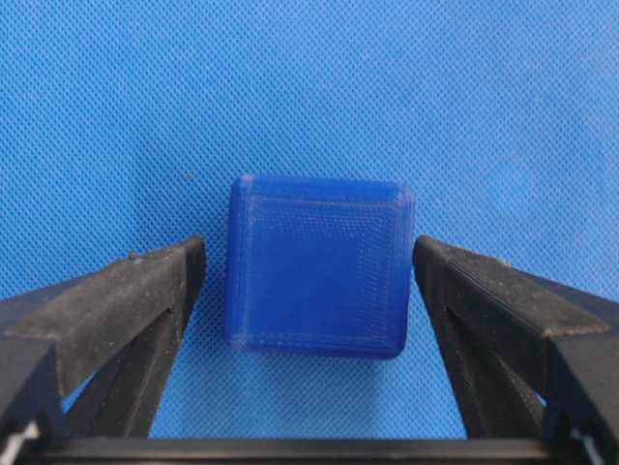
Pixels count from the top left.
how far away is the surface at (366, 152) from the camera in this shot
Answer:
Around 6.9 inches
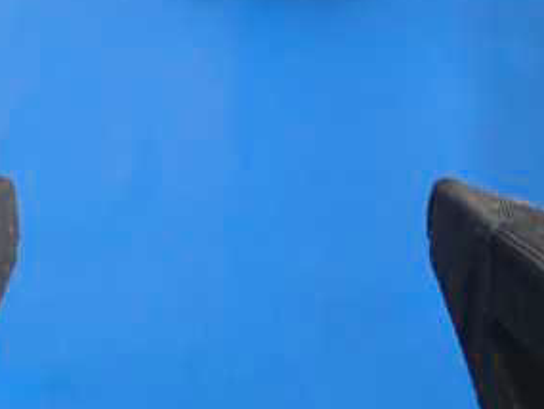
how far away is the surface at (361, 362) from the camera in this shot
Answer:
Around 16.2 inches
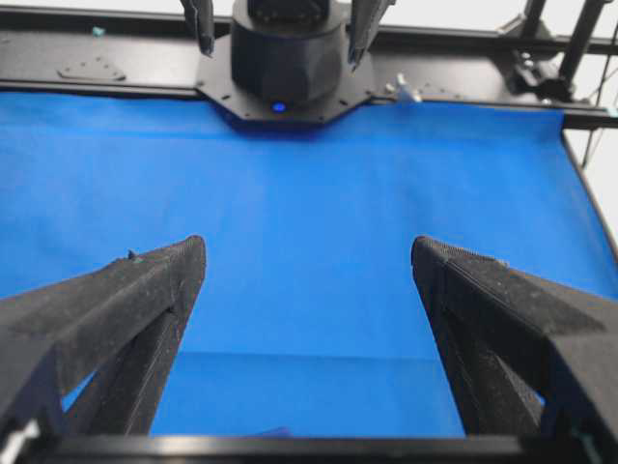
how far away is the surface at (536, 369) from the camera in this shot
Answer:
Around 3.6 inches
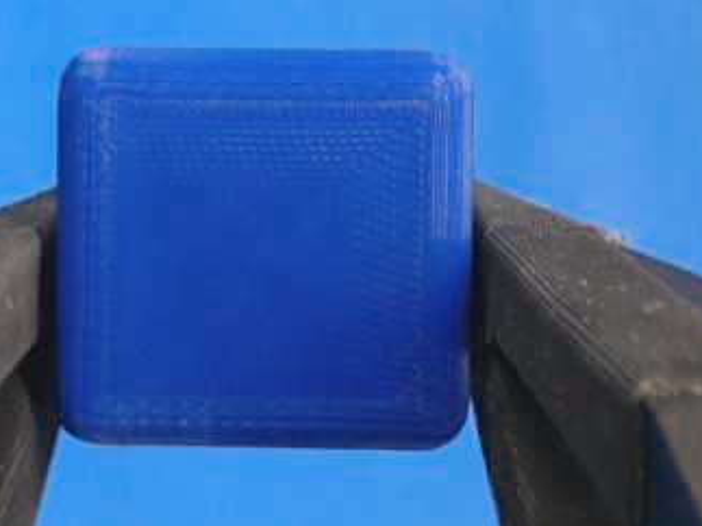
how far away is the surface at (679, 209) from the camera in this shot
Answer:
Around 15.2 inches
